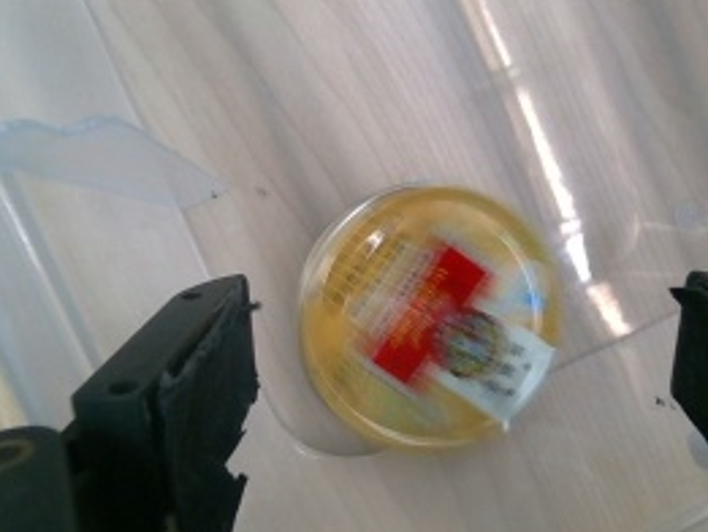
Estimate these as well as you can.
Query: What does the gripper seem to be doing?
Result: Reaching to grasp an item
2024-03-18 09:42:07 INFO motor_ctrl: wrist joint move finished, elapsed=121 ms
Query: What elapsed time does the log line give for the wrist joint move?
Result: 121 ms
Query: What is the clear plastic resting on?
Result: A pale wood-grain surface
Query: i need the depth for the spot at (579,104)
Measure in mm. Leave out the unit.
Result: 179
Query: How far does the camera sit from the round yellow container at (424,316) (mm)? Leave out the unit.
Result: 164
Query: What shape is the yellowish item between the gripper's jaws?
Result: Round
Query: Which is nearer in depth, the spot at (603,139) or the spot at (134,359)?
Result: spot at (134,359)
